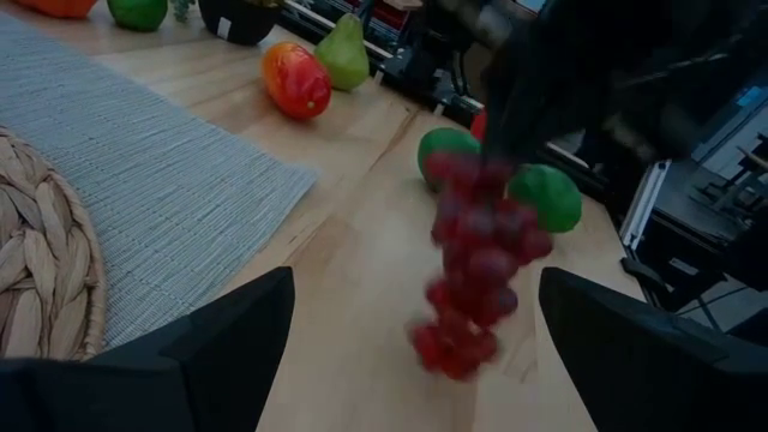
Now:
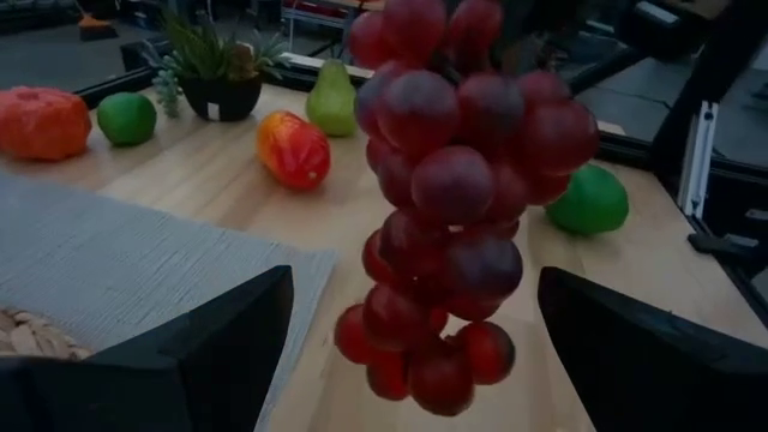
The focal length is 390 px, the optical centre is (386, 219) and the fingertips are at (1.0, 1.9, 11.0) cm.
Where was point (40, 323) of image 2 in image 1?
[20, 141]
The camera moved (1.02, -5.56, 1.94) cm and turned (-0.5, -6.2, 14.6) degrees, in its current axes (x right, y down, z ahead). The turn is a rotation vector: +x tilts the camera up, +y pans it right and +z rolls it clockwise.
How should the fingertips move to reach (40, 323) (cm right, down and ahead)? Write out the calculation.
Match in image 1: (20, 141)
Lens distortion: small
Corrected for the turn = (20, 141) rotated by (0.5, 6.2, -14.6) degrees = (85, 226)
Disparity in y = 226 - 323 = -97 px
Pixels from centre = 226 - 219 = 7 px
Depth = (focal length * move down - pixels from centre * move ahead) / disparity = (390 * (-5.56) - 7 * 1.94) / (-97) = (-2168.4 - 13.58) / (-97) = -2181.98 / (-97) = 22.5 cm
Right of the camera: about -20.3 cm
Down from the camera: about 6.1 cm
Offset = (right, down, depth) - fingertips = (-20.3, 6.1, 22.5) - (1.0, 1.9, 11.0) = (-21.3, 4.2, 11.5) cm
Between the fingers? no
